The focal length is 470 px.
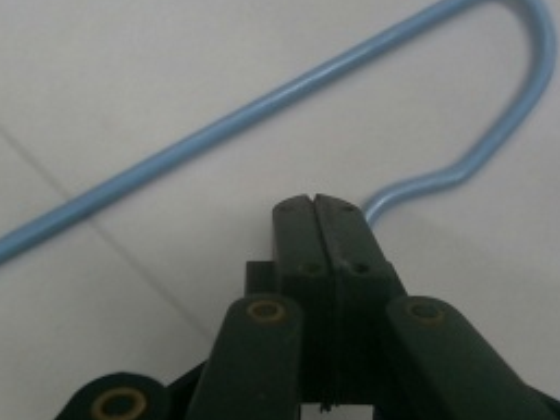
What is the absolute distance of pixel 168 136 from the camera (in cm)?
11.9

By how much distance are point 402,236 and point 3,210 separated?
98 millimetres

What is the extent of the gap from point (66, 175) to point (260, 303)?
0.07 metres

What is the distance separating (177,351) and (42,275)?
0.04m

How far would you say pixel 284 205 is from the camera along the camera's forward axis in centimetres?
9.4

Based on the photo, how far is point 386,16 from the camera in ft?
0.41

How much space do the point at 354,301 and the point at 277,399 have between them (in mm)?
25

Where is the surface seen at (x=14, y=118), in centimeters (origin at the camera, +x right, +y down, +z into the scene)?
(-6.9, -2.4, 12.1)

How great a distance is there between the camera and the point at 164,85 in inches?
4.80

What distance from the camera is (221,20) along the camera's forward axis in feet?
0.41

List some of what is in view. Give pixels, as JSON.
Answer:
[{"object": "hanger", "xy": [234, 122]}]

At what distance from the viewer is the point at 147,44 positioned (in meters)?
0.12

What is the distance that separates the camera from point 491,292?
108mm

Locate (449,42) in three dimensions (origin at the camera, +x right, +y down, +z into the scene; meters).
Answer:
(0.043, -0.043, 0.122)

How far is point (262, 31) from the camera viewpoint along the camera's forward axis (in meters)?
0.12
